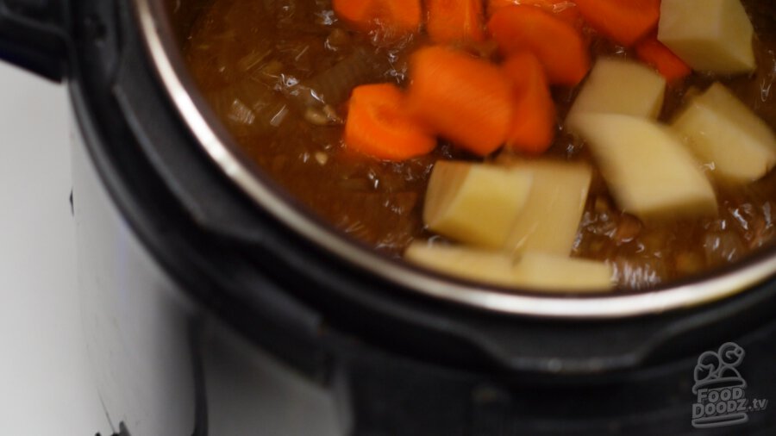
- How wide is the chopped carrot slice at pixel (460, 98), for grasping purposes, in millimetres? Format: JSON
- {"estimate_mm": 22}
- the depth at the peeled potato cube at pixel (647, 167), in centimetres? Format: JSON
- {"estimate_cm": 32.9}
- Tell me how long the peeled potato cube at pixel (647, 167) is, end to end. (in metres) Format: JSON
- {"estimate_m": 0.041}
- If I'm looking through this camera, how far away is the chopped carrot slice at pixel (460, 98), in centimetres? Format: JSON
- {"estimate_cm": 33.0}
